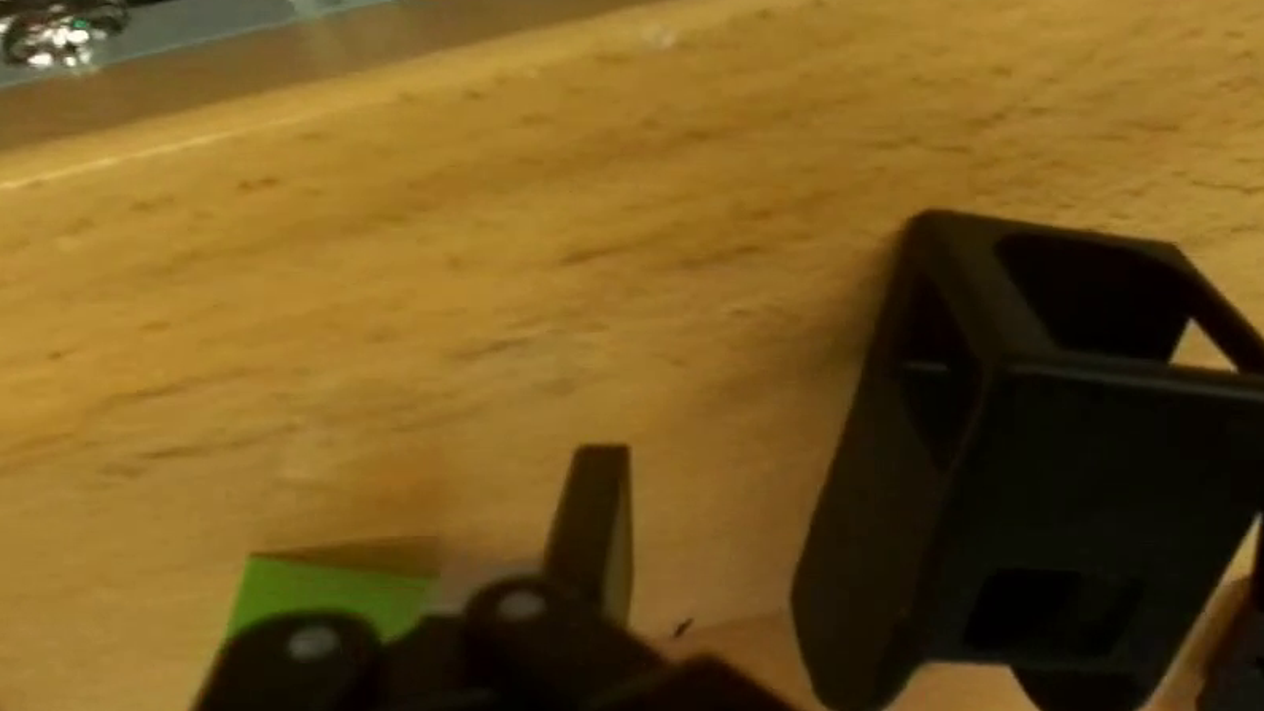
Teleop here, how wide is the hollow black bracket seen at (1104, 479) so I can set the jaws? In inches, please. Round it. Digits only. 2
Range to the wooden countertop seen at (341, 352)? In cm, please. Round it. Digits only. 18
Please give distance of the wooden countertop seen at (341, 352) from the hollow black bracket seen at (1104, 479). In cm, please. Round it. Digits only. 11
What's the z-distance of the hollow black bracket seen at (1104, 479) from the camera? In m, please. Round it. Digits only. 0.15
